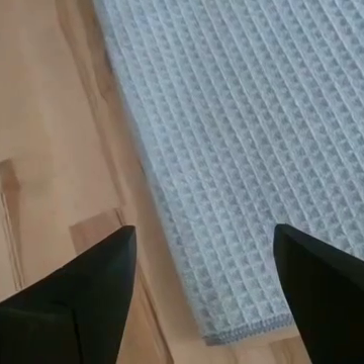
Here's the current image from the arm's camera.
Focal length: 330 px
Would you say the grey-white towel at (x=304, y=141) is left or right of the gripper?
Right
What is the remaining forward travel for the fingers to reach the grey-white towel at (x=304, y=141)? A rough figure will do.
9 cm
